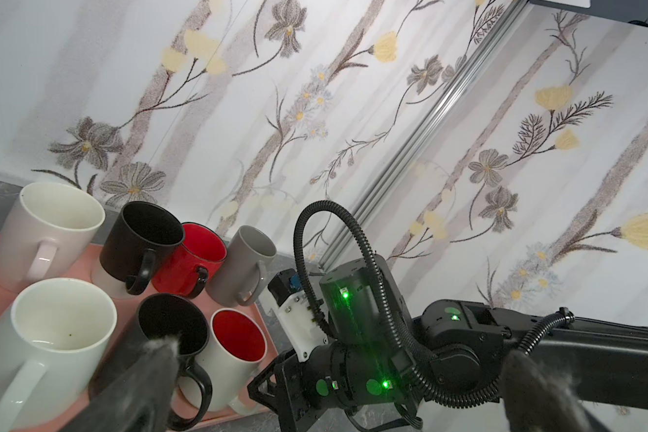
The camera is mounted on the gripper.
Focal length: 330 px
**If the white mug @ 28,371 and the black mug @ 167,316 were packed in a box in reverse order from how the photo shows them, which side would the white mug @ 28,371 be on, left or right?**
Right.

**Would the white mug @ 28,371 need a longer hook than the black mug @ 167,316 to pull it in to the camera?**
No.

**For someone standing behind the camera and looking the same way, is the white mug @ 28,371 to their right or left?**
Left.

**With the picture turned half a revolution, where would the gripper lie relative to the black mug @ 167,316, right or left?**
Left.

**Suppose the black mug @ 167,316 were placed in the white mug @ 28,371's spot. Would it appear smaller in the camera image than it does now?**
No.

